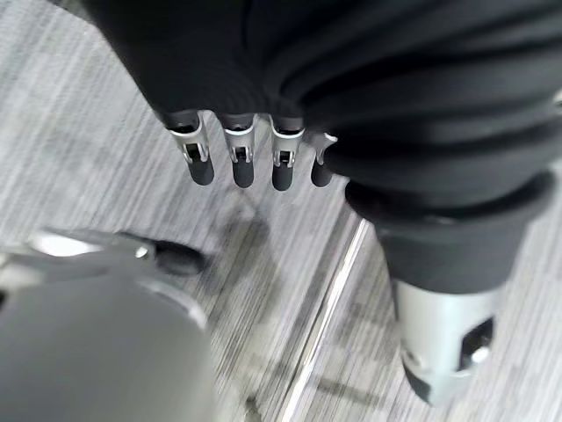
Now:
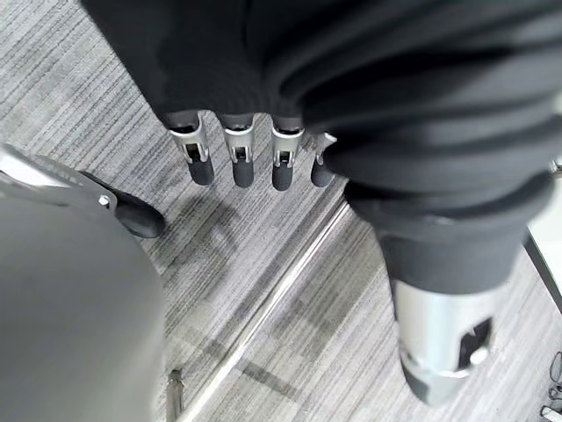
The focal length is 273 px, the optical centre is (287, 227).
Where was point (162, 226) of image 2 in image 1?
[201, 262]
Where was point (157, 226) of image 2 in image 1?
[198, 262]
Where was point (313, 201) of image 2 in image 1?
[340, 201]
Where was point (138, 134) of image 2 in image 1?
[160, 185]
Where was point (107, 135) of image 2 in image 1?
[134, 194]
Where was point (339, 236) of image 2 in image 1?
hidden
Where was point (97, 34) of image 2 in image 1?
[102, 106]
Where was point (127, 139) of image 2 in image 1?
[151, 190]
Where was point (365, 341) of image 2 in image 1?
hidden
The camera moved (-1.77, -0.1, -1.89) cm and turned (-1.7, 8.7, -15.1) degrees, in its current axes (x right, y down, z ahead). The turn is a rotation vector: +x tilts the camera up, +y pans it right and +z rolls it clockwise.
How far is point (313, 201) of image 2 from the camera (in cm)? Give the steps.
Match in image 1: (340, 201)
Lens distortion: small
With the camera's turn undone = (340, 201) rotated by (1.7, -8.7, 15.1) degrees = (304, 203)
Parallax in x = 304 - 313 = -9 px, too small to triangulate
Depth by eye ≈ 66.6 cm
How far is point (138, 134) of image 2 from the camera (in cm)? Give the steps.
Match in image 1: (160, 185)
Lens distortion: small
With the camera's turn undone = (160, 185) rotated by (1.7, -8.7, 15.1) degrees = (123, 132)
Parallax in x = 123 - 138 = -15 px
Pixels from centre = 123 - 287 = -164 px
Depth = (focal length × move right - pixels from centre × move ahead) / parallax = (273 × (-1.77) - (-164) × (-1.89)) / (-15) = (-483.21 - 309.96) / (-15) = -793.17 / (-15) = 52.9 cm
